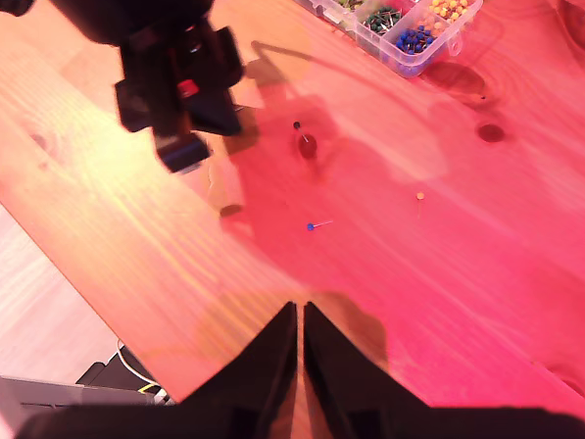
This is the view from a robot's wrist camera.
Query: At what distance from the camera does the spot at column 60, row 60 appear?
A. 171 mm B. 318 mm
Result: B
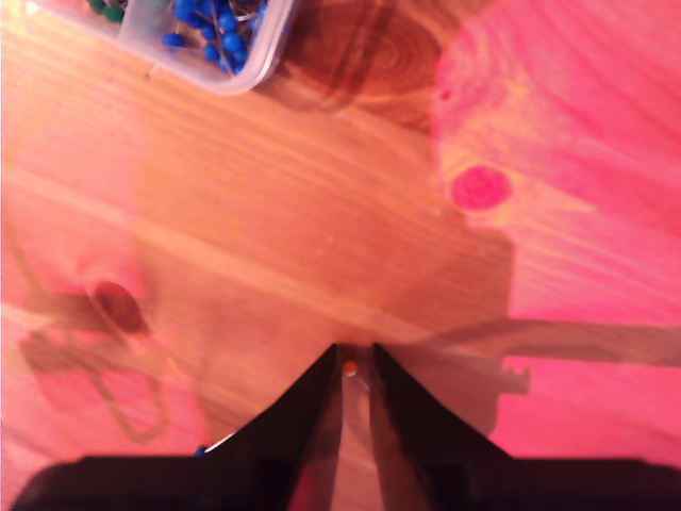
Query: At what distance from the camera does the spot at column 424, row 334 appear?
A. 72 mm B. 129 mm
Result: B
